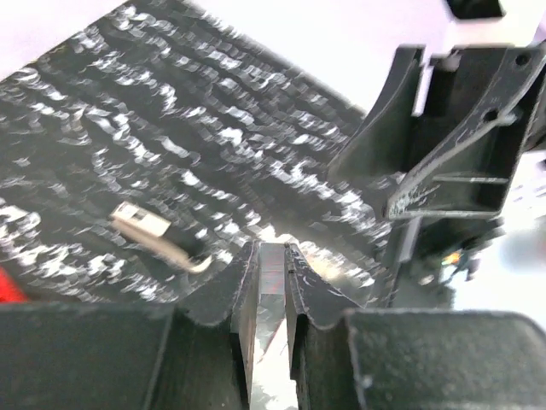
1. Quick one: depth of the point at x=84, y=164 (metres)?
0.513 metres
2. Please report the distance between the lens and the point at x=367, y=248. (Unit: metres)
0.598 metres
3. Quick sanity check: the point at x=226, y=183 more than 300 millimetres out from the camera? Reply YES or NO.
YES
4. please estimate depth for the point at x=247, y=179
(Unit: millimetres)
586 millimetres
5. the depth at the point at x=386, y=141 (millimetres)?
264 millimetres
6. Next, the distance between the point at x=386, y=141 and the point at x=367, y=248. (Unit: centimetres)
36.4 centimetres
